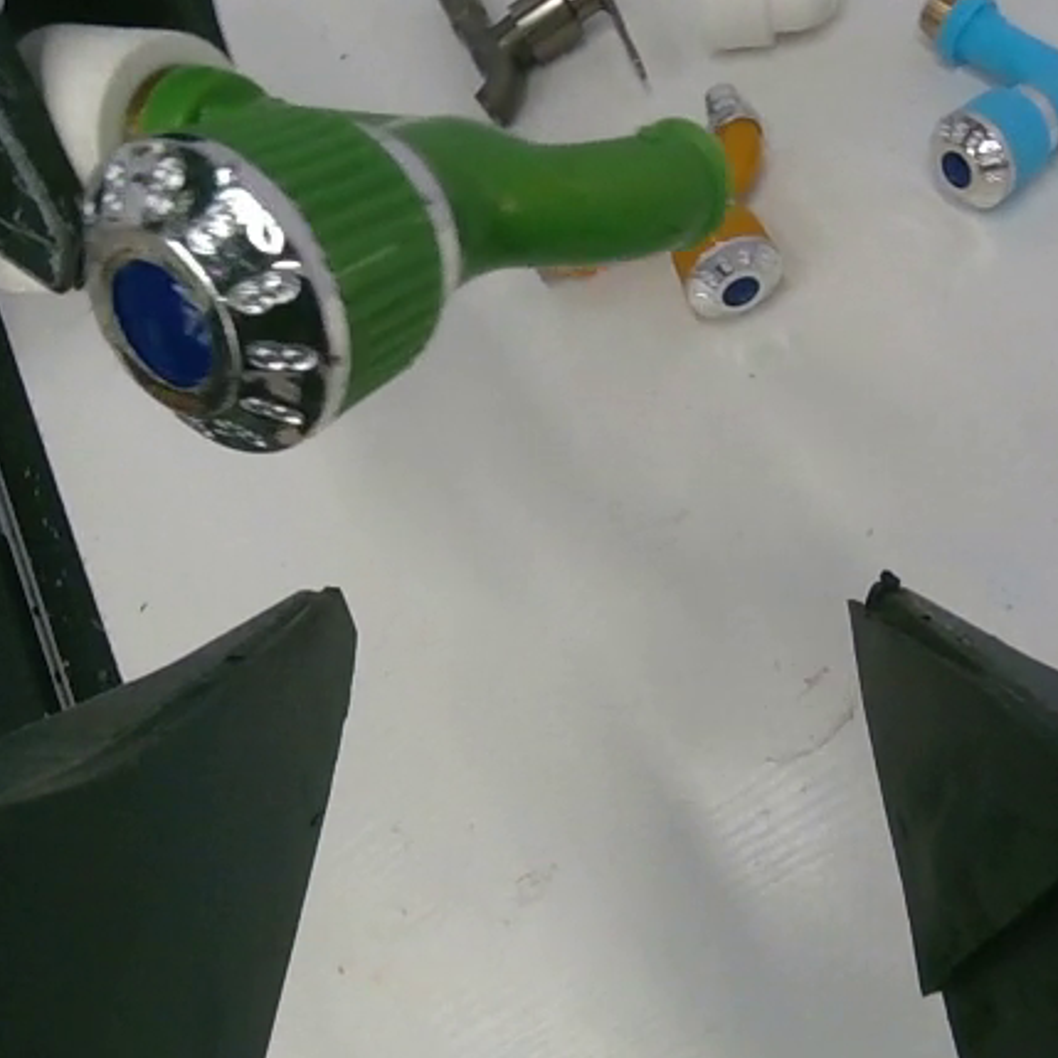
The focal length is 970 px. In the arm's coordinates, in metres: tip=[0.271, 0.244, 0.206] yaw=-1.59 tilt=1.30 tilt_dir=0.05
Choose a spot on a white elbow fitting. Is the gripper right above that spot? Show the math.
White elbow fitting: at (750, 1)
Spot straight below the gripper: (745, 775)
Error right in the image ≈ 0.025 m
Error up in the image ≈ 0.311 m
Image right, in the arm's axes = (cos(yaw), sin(yaw)) = (cos(-1.59), sin(-1.59)) = (-0.019, -1.000)
Image up, in the arm's axes = (-sin(yaw), cos(yaw)) = (1.000, -0.019)
Move = error right × image right + error up × image up = 0.025 × (-0.019, -1.000) + 0.311 × (1.000, -0.019) = (0.311, -0.031) m
New position = tip + move = (0.271, 0.244) + (0.311, -0.031) = (0.582, 0.213) m
Distance to move = √(0.311² + (-0.031)²) = 0.313 m
Lined up (within 0.02 m)? 0.313 ≥ 0.02, so no
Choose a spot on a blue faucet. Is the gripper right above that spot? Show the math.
Blue faucet: at (992, 144)
Spot straight below the gripper: (745, 775)
Error right in the image ≈ 0.106 m
Error up in the image ≈ 0.212 m
Image right, in the arm's axes = (cos(yaw), sin(yaw)) = (cos(-1.59), sin(-1.59)) = (-0.019, -1.000)
Image up, in the arm's axes = (-sin(yaw), cos(yaw)) = (1.000, -0.019)
Move = error right × image right + error up × image up = 0.106 × (-0.019, -1.000) + 0.212 × (1.000, -0.019) = (0.210, -0.110) m
New position = tip + move = (0.271, 0.244) + (0.210, -0.110) = (0.481, 0.134) m
Distance to move = √(0.210² + (-0.110)²) = 0.237 m
Lined up (within 0.02 m)? 0.237 ≥ 0.02, so no
